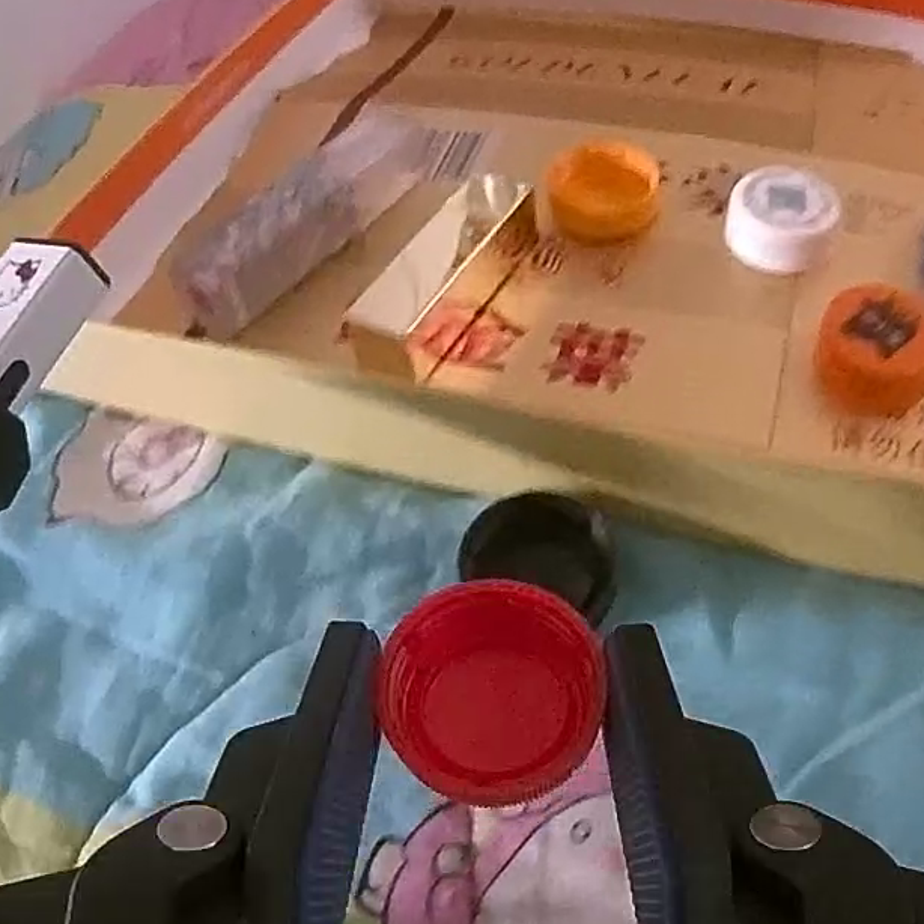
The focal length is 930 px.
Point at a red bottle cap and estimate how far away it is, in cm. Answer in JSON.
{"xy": [494, 679], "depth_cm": 12.1}
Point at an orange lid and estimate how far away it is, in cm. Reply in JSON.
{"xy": [878, 339], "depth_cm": 19.6}
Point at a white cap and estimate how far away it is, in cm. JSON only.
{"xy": [786, 209], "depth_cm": 22.5}
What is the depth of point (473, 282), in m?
0.223
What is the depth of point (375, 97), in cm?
30.1
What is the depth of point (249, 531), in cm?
19.3
